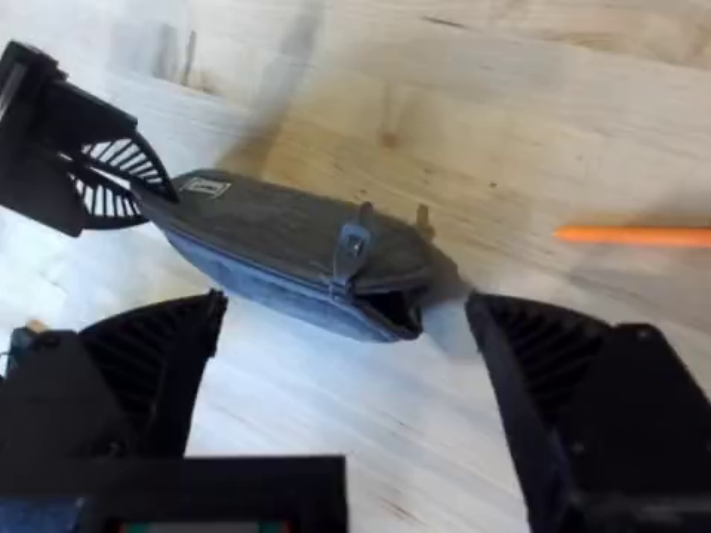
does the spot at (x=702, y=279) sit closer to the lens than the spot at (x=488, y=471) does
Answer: Yes
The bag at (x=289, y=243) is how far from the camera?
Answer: 332 millimeters
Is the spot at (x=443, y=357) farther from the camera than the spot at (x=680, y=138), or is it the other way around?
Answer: The spot at (x=443, y=357)
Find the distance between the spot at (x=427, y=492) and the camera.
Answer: 388 millimeters
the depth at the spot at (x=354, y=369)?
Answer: 407 millimeters
